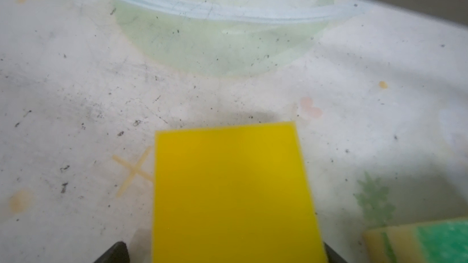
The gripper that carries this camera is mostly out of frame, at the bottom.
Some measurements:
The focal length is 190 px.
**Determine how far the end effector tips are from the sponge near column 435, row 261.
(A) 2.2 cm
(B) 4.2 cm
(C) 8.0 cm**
(C) 8.0 cm

